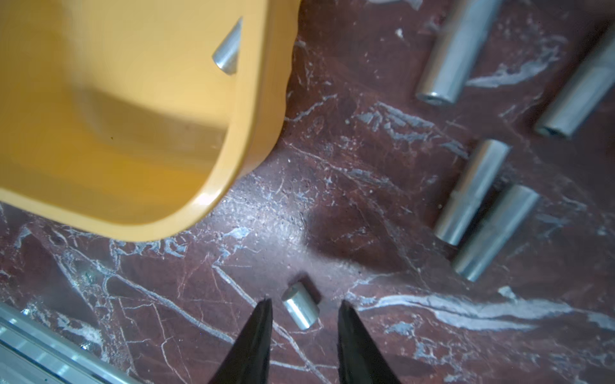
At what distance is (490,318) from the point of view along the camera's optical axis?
0.383 feet

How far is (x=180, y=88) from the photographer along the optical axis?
126 mm

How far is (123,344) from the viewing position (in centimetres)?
19.1

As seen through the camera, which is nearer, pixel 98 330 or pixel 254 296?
pixel 254 296

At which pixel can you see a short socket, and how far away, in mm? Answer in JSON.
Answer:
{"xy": [300, 309], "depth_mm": 132}

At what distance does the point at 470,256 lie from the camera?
0.342 ft

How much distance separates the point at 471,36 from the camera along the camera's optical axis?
83 mm

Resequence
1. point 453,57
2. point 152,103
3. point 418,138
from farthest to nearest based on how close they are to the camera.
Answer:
point 152,103, point 418,138, point 453,57

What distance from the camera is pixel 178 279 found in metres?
0.162

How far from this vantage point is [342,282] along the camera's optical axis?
0.132 metres

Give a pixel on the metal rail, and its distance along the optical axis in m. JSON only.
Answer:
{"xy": [50, 352], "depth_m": 0.214}

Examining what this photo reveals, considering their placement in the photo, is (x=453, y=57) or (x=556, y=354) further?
(x=556, y=354)

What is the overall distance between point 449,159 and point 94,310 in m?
0.295

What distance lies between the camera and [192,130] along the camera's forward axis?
0.426 feet

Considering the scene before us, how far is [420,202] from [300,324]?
9.7 centimetres

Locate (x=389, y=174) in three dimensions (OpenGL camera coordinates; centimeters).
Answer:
(4.6, 0.7, -11.3)

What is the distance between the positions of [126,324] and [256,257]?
0.145m

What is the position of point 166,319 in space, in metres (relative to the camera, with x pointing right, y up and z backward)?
(-0.109, -0.098, -0.173)

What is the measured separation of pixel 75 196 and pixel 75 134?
0.237 feet
